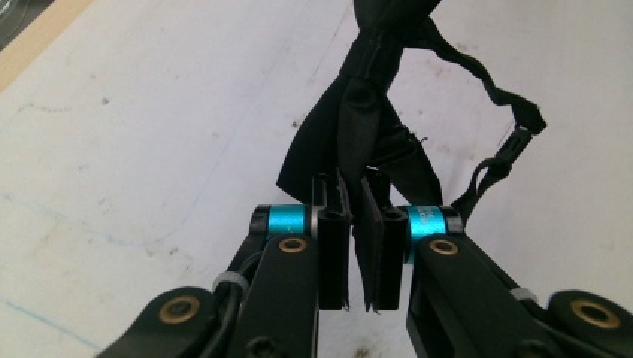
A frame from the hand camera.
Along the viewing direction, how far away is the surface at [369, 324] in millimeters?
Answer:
173 millimetres
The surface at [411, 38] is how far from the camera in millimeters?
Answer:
89 millimetres
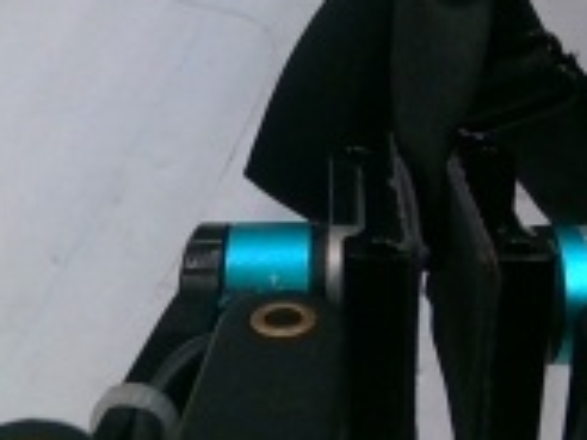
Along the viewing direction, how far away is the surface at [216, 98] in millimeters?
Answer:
298 millimetres
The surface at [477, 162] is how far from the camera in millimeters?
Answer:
85 millimetres
